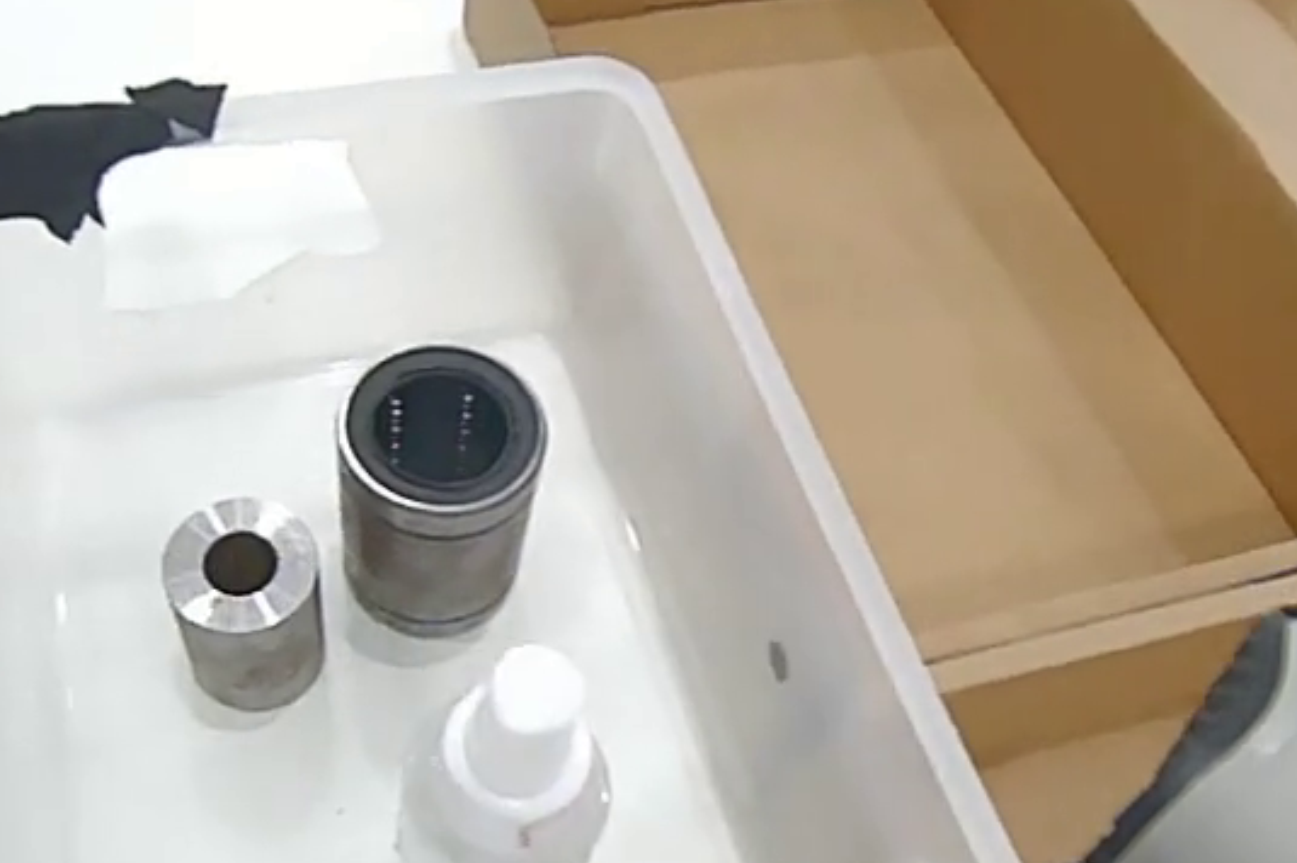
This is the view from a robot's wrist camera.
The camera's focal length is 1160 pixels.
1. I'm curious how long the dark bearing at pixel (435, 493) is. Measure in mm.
about 78 mm
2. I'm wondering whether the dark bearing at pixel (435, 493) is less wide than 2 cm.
no
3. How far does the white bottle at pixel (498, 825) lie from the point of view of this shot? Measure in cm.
about 19.5 cm
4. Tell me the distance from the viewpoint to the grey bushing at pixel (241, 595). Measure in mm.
about 293 mm
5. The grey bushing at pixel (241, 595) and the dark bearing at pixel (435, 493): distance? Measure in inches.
about 2.3 in
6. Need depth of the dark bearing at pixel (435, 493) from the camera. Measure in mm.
about 271 mm
